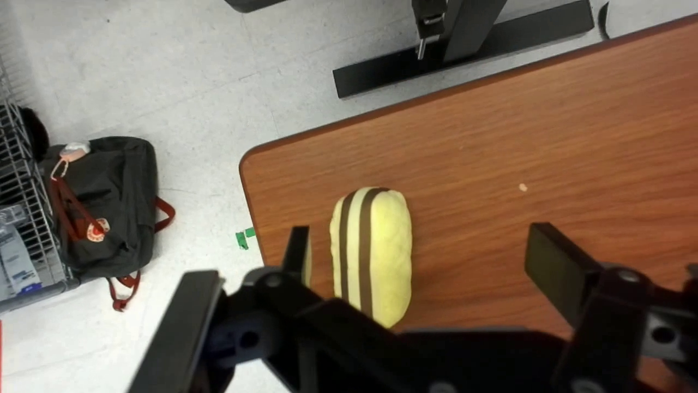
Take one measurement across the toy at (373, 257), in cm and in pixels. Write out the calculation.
True size ≈ 5.0 cm
Opposite edges: (332, 257), (411, 257)
Apparent size = 411 − 332 = 79 px
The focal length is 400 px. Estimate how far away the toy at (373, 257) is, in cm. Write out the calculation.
Depth = focal length × true size ÷ apparent size = 400 × 5.0 ÷ 79 = 25.3 cm
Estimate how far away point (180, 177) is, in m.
1.049
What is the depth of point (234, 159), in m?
1.025
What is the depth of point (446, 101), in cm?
26.3
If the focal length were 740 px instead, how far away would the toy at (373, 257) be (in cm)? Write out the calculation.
Depth = focal length × true size ÷ apparent size = 740 × 5.0 ÷ 79 = 46.8 cm
